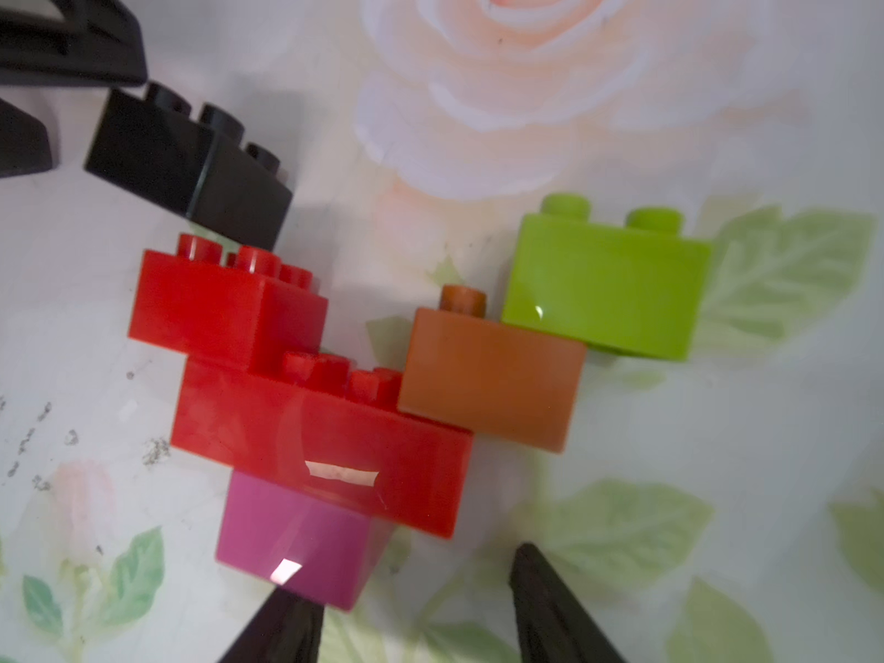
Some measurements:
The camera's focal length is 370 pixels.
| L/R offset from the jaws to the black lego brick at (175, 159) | left: 0.05 meters |
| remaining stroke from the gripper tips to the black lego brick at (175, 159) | 0.03 meters |
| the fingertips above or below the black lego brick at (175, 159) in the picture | below |
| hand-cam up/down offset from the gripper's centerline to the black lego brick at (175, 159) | up: 0.09 meters |
